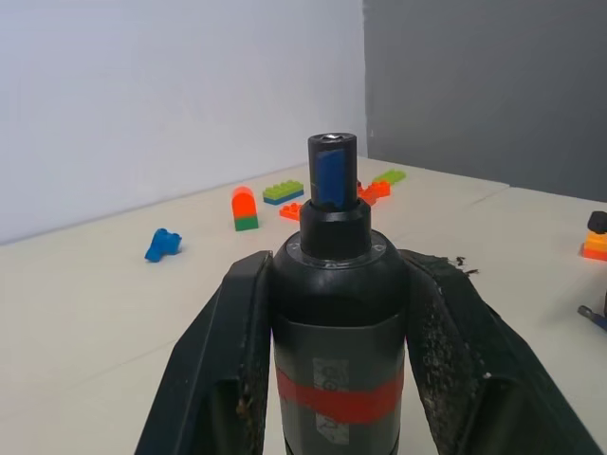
[request] Report the depth value at the surface at (368, 148).
Options: 35.4 in | 16.9 in
[reply] 35.4 in
[request] The surface at (211, 302): more than 3.7 in from the lens or not?
Options: No | Yes
[reply] No
[request] Where along the depth axis is the surface at (342, 379), counting from the camera?
Options: 3.2 in | 2.0 in | 5.3 in
[reply] 3.2 in
[request] Looking at this photo, is the surface at (341, 440) farther from the camera than the surface at (232, 345)?
Options: Yes | No
[reply] Yes
[request] Checking: how far is the surface at (325, 416) from my camera right now?
Options: 0.8 in | 1.6 in | 3.4 in | 0.4 in
[reply] 3.4 in
[request] What's the z-distance of the surface at (279, 263) from the camera?
Options: 5.3 in | 8.1 in | 2.2 in | 3.4 in
[reply] 3.4 in
[request] Can you estimate how far the surface at (368, 148) is from the surface at (342, 379)?
Options: 34.0 in | 66.8 in
[reply] 34.0 in
